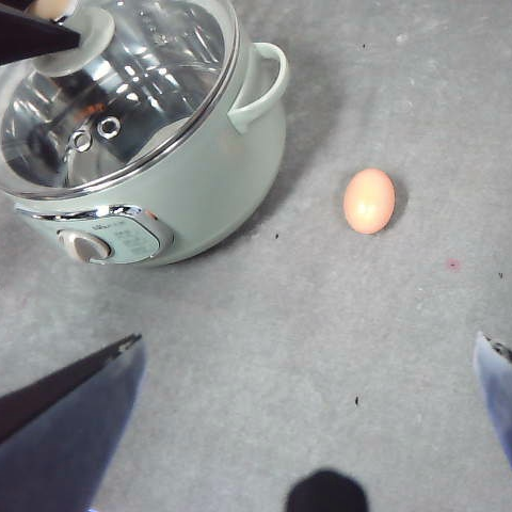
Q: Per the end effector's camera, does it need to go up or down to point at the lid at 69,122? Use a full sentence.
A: The gripper, to aim squarely at the lid at 69,122, must move in the image up.
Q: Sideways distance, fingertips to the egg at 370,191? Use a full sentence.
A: Measured sideways from the fingers, the position of the egg at 370,191 is 41 millimeters right.
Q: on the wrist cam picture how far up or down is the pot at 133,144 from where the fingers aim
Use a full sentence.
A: In the gripper's frame, the pot at 133,144 sits relative to its pointing line, up or down, at 1 millimeter up.
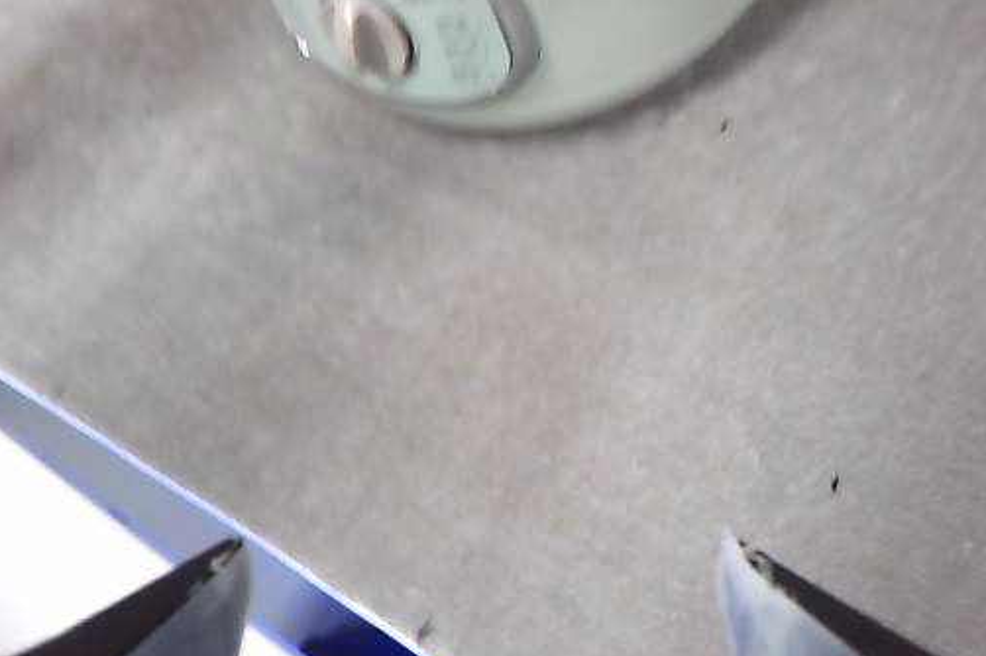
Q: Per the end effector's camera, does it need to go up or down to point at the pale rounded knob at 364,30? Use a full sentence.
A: The gripper, to aim squarely at the pale rounded knob at 364,30, must move in the image up.
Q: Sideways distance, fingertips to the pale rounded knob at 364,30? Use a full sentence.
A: Measured sideways from the fingers, the position of the pale rounded knob at 364,30 is 50 millimeters left.
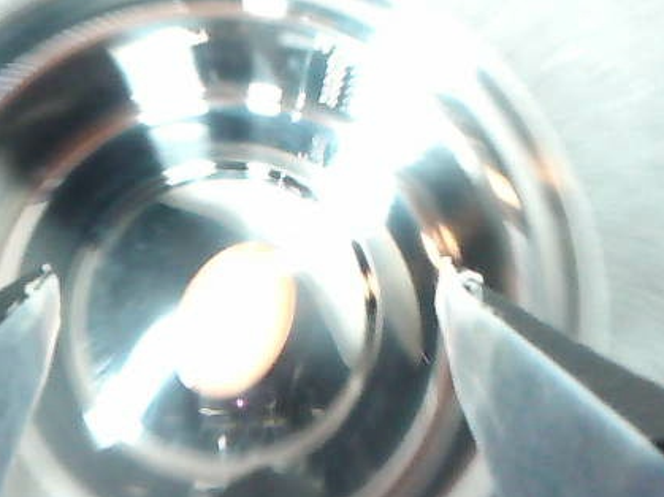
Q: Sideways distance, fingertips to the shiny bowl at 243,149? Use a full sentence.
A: Measured sideways from the fingers, the position of the shiny bowl at 243,149 is 8 millimeters left.
